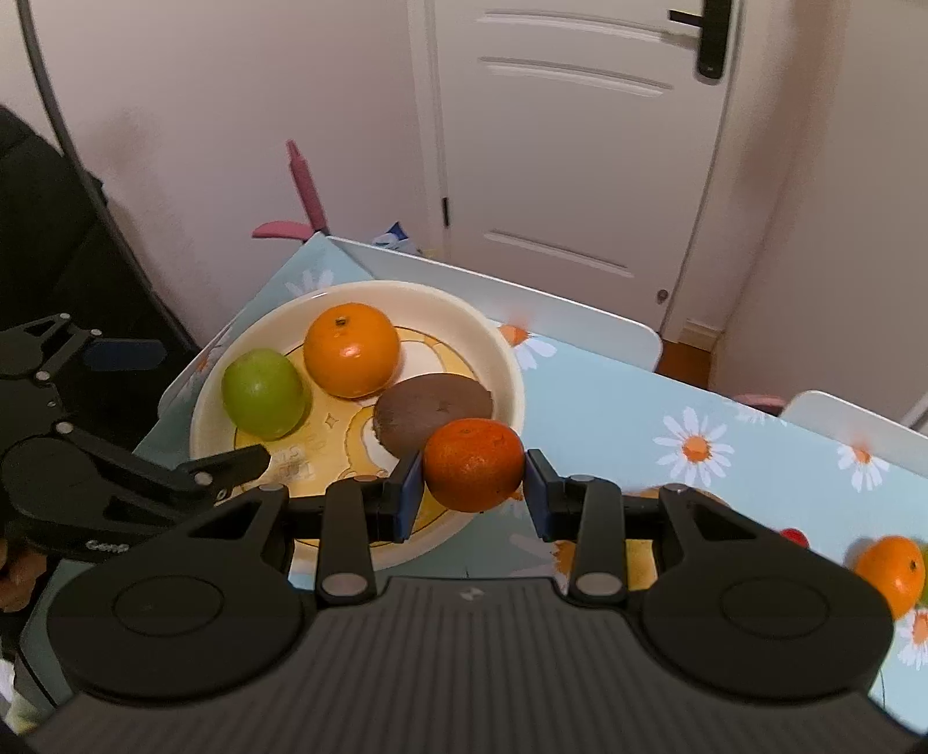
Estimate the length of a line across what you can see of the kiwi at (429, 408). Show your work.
Real size ≈ 6.4 cm
Endpoints: (376, 438), (478, 382)
Size in pixels = √((478 − 376)² + (438 − 382)²) = 116 px
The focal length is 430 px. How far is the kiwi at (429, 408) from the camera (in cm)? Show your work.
Depth = focal length × real size ÷ size in pixels = 430 × 6.4 ÷ 116 = 23.7 cm
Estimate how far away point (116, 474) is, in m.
0.113
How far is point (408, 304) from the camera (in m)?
0.303
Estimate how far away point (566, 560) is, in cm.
20.8
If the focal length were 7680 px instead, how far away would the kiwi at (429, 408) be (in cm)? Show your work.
Depth = focal length × real size ÷ size in pixels = 7680 × 6.4 ÷ 116 = 423.7 cm
